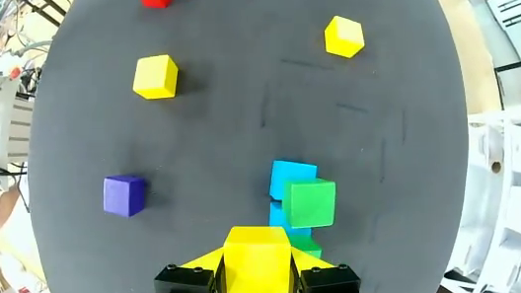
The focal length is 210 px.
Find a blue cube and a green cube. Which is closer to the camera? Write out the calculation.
Blue cube: pixel (285, 171), depth: about 15.3 cm
Green cube: pixel (310, 198), depth: about 12.8 cm
Depths: 12.8 < 15.3
Closer: green cube
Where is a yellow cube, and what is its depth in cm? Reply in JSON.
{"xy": [342, 33], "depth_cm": 15.1}
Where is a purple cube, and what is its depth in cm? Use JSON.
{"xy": [123, 190], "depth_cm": 14.2}
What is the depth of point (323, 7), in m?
0.172
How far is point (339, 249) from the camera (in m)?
0.195
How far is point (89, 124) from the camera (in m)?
0.160
